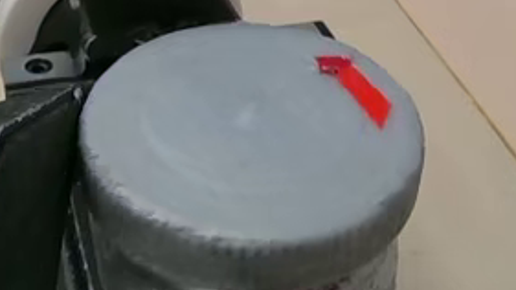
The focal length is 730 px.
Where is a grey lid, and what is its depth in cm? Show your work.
Pixel: (243, 173)
Edges: (83, 156), (423, 156)
Apparent span = 423 − 83 = 340 px
True span ≈ 4.4 cm
Depth = focal length × true span / apparent span = 730 × 4.4 / 340 = 9.4 cm
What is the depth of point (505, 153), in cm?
43.5
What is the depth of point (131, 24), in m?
0.16
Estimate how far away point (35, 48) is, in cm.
17.3
